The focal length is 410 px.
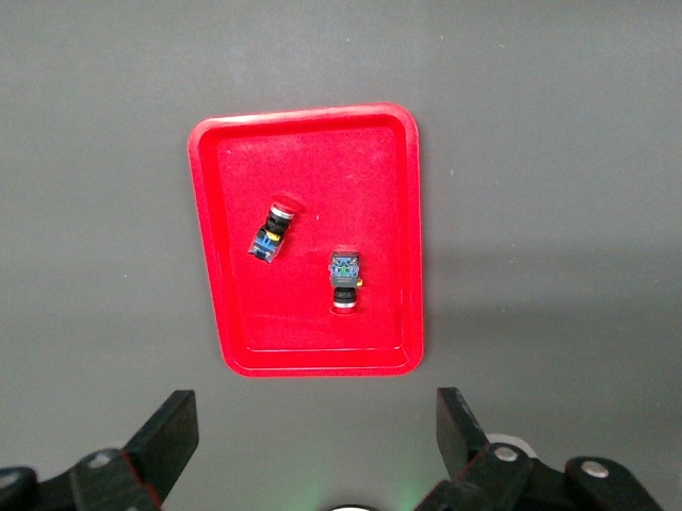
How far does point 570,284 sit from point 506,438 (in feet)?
0.771

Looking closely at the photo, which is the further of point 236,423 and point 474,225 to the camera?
point 236,423

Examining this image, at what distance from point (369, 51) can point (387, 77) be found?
0.034 m

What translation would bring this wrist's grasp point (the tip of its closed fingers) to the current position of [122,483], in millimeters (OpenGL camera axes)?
(-42, 9, 68)

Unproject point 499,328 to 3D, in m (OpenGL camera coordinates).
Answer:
(0.200, -0.088, -0.532)

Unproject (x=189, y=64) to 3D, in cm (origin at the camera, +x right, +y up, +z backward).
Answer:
(-18.1, 22.9, -47.8)

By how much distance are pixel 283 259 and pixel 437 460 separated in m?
0.367

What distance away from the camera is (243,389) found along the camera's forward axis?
0.594 meters

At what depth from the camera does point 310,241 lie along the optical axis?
0.524m

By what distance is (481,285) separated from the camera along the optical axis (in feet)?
1.702

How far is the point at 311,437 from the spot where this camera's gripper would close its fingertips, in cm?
48.6

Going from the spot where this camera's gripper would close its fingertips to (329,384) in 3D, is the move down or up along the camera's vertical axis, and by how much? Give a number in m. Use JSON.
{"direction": "down", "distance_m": 0.113}

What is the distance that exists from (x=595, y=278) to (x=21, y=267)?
2.500 feet

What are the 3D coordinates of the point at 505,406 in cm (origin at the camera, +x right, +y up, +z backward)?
(22.1, -20.0, -56.2)

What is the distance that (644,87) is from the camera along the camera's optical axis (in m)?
0.441

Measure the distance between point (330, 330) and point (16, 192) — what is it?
1.495 feet

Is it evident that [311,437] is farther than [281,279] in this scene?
Yes

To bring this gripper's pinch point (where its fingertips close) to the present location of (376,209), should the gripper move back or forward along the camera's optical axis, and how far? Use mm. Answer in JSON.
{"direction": "forward", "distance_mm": 340}

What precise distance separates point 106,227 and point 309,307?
0.290 m

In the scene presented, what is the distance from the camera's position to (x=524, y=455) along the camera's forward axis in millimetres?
107

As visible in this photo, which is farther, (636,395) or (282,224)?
(636,395)

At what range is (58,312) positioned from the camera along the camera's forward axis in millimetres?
587

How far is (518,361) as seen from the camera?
0.542m

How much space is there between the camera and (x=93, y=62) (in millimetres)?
488

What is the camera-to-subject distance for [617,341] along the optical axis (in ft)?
1.711
